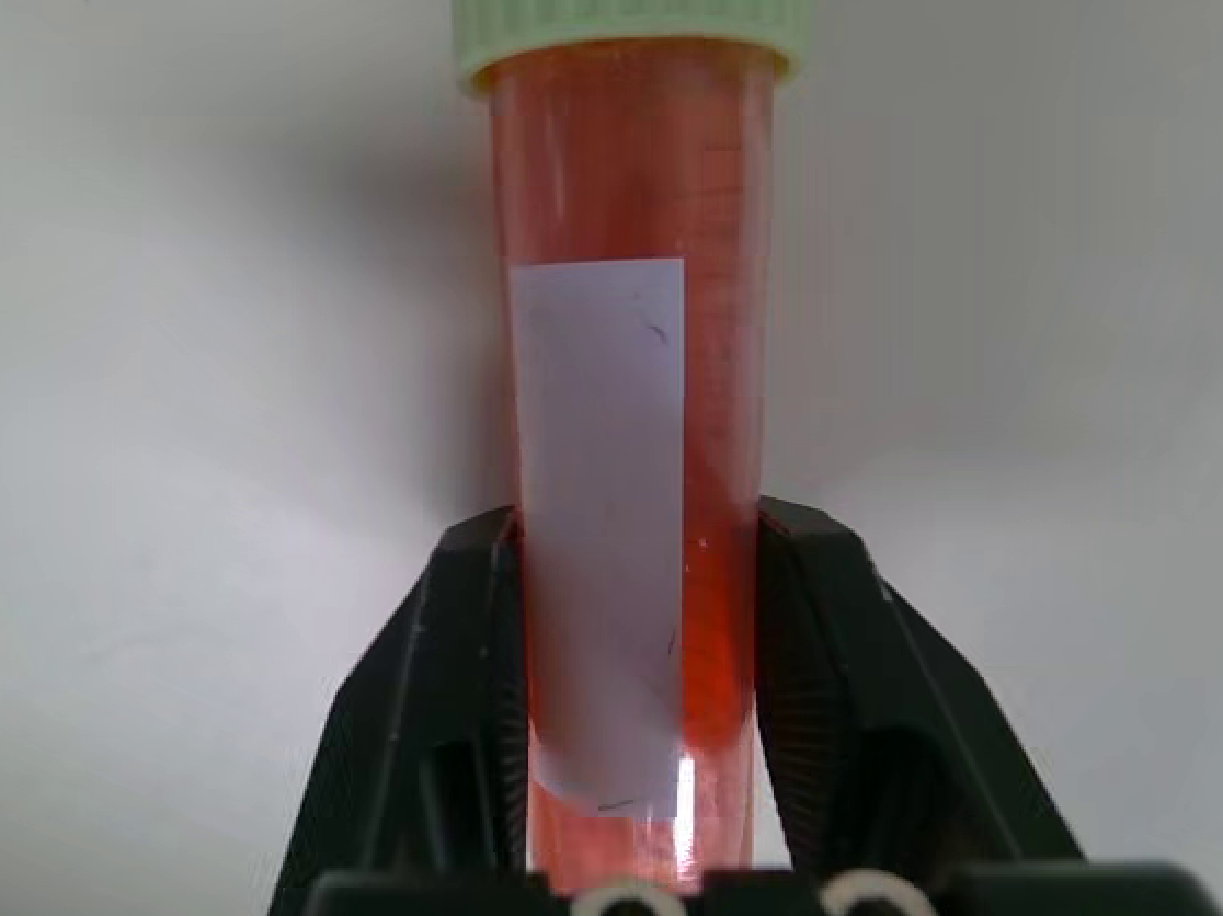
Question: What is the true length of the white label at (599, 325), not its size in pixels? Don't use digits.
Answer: Fifty-six millimetres.

